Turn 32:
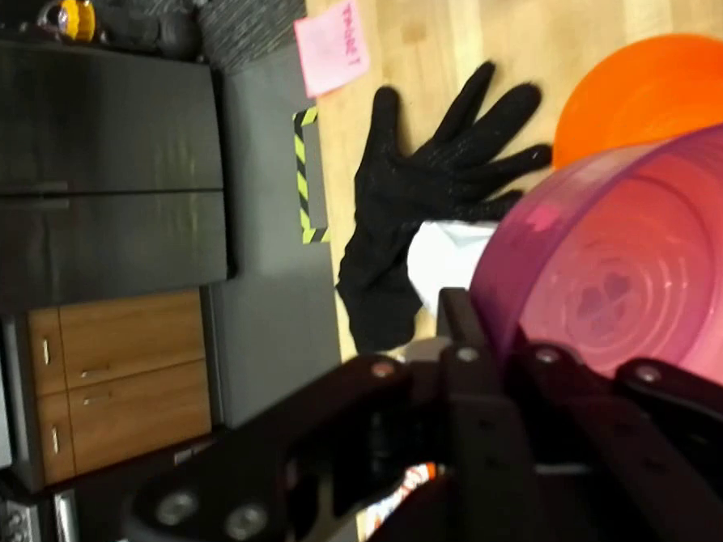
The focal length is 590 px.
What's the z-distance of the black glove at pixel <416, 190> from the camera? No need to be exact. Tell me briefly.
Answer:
Looks like 0.5 m.
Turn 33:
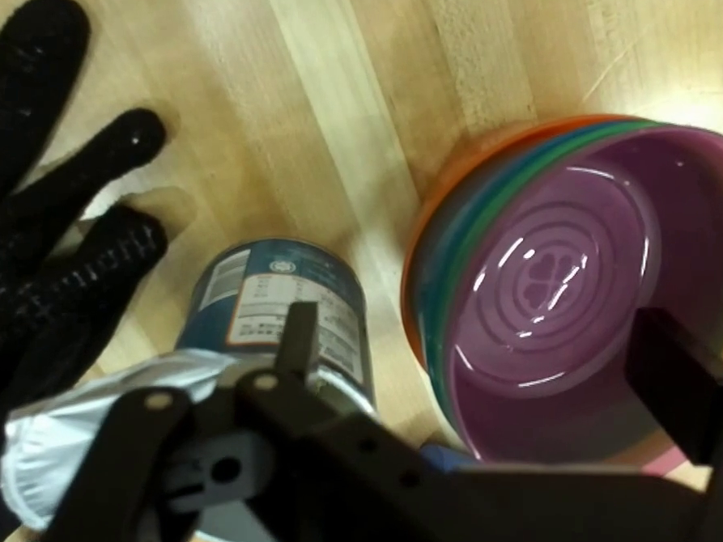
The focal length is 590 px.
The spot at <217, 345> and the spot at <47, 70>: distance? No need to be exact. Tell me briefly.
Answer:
Estimated: 0.1 m.
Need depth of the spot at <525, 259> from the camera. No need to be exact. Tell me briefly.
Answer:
Estimated at 0.2 m.
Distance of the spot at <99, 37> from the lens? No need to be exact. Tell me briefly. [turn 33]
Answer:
0.2 m or so.
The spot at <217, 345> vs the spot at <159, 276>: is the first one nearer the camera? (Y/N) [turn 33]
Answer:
Y
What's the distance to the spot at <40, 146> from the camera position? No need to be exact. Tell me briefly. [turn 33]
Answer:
I'd say 0.2 m.
